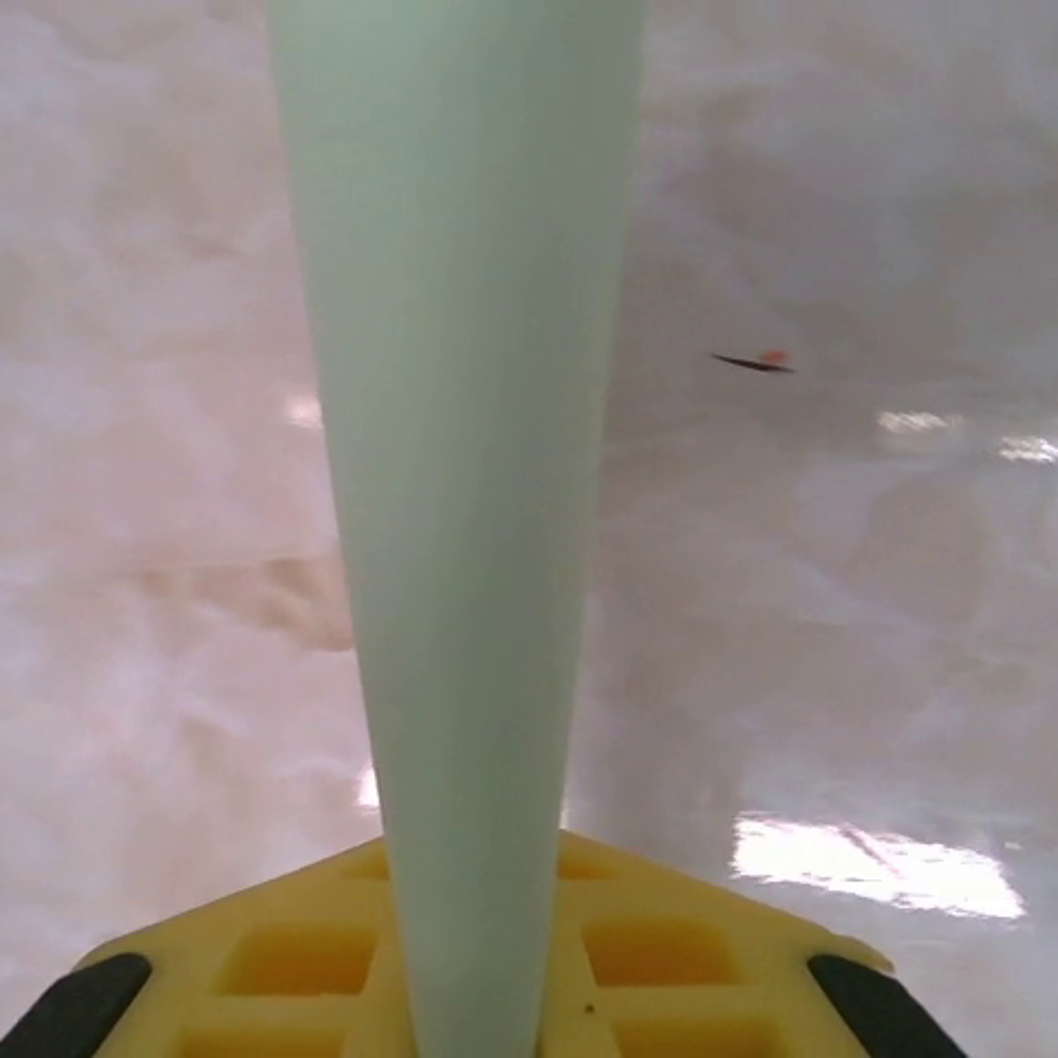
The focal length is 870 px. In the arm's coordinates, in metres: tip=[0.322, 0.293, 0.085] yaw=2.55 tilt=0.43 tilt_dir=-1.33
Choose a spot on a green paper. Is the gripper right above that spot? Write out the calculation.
Green paper: at (459, 131)
Spot straight below the gripper: (609, 660)
Error right in the image ≈ 0.010 m (measured parallel to the ground, though from here the point appears left of the landing spot)
Error up in the image ≈ 0.064 m
Image right, in the arm's axes = (cos(yaw), sin(yaw)) = (cos(2.55), sin(2.55)) = (-0.830, 0.558)
Image up, in the arm's axes = (-sin(yaw), cos(yaw)) = (-0.558, -0.830)
Move = error right × image right + error up × image up = 0.010 × (-0.830, 0.558) + 0.064 × (-0.558, -0.830) = (-0.044, -0.048) m
New position = tip + move = (0.322, 0.293) + (-0.044, -0.048) = (0.278, 0.245) m
Length of the move = √((-0.044)² + (-0.048)²) = 0.065 m
Lined up (within 0.02 m)? 0.065 ≥ 0.02, so no
